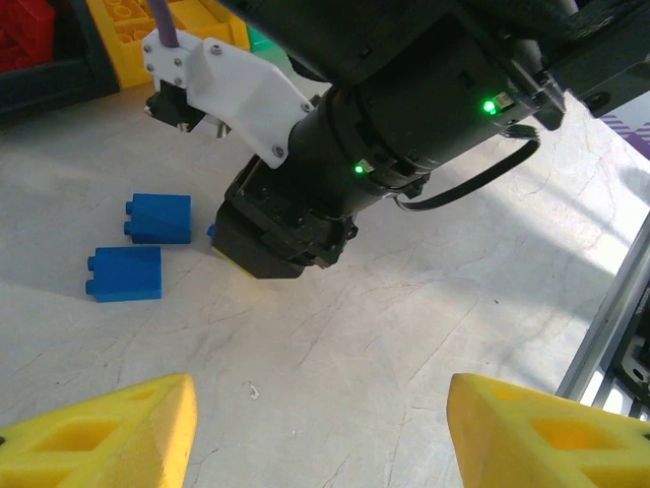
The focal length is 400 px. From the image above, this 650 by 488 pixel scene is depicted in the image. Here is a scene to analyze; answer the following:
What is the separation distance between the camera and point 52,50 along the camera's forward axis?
11.39 inches

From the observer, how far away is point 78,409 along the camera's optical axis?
0.072 m

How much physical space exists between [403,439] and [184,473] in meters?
0.213

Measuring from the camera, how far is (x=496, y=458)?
70 mm

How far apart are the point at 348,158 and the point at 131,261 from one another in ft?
0.526

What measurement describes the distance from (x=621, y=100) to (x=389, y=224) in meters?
0.226

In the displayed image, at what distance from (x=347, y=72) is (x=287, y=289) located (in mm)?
185

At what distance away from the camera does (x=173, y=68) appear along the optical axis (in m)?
0.180

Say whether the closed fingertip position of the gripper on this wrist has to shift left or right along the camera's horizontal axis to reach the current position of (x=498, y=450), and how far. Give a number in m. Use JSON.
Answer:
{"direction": "right", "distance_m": 0.030}

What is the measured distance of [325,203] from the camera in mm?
200

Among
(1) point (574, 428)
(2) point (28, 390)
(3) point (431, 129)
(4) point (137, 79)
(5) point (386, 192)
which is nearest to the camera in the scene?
(1) point (574, 428)

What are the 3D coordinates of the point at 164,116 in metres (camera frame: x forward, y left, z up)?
(0.200, 0.078, 0.065)

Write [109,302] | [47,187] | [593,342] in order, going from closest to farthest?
[109,302], [47,187], [593,342]

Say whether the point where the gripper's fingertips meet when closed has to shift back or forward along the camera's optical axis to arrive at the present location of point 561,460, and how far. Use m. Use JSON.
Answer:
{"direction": "back", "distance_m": 0.036}

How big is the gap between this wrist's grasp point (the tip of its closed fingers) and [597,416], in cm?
5.4

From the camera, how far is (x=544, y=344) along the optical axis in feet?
1.107

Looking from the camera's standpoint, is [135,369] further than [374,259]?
No

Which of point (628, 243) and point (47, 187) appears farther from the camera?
point (628, 243)

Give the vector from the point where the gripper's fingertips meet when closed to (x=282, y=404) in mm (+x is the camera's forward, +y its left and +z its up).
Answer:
(160, 24, -66)

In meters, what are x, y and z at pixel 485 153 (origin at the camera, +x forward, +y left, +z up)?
(0.437, -0.184, 0.102)

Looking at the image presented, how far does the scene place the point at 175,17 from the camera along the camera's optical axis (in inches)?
13.43

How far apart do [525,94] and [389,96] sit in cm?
4.7

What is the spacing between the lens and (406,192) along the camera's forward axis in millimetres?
195

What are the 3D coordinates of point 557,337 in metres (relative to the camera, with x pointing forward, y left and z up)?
(0.345, -0.208, -0.080)

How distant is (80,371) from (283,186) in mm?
161

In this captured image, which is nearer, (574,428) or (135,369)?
(574,428)

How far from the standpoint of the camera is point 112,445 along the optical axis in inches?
2.40
